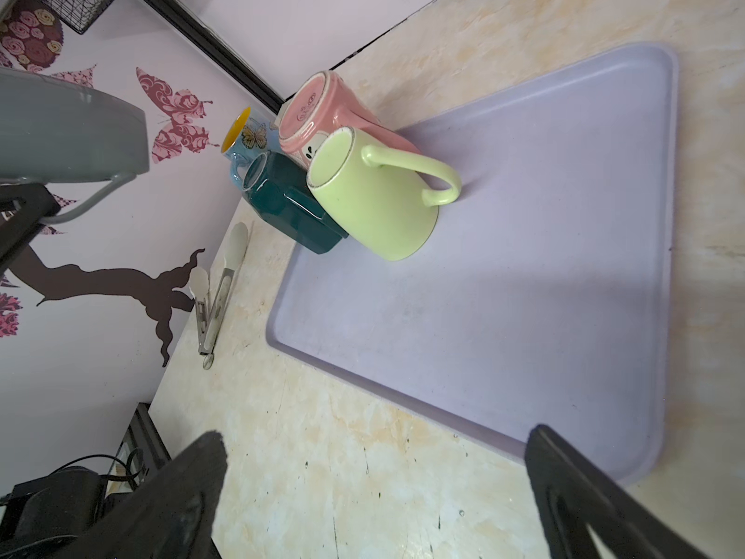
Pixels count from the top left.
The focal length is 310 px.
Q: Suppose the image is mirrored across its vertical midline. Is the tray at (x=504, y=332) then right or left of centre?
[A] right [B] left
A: B
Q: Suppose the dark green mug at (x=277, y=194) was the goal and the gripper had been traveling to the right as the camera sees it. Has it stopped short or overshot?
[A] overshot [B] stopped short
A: A
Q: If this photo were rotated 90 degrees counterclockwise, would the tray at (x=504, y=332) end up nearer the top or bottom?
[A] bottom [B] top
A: B
